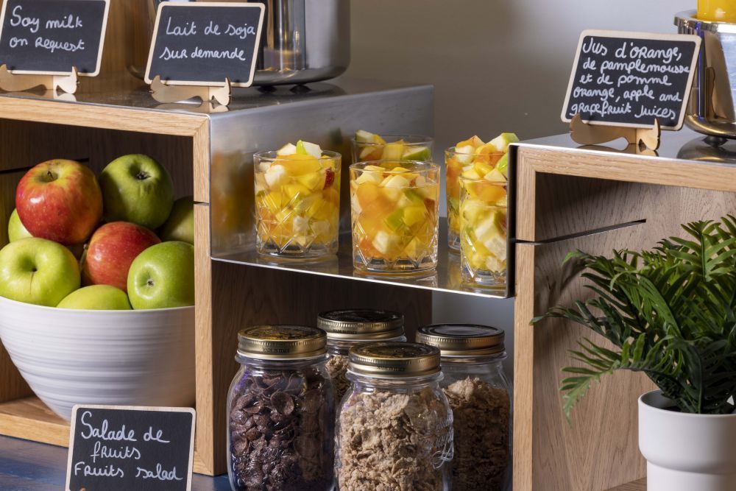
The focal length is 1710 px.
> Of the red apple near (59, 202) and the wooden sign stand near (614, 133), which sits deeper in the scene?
the red apple
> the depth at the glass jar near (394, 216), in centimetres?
138.5 cm
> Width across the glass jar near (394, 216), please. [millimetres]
69 mm
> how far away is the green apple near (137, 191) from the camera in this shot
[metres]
1.563 m
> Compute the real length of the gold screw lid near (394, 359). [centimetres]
7.1 cm
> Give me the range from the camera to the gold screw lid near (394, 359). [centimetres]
133.4 cm
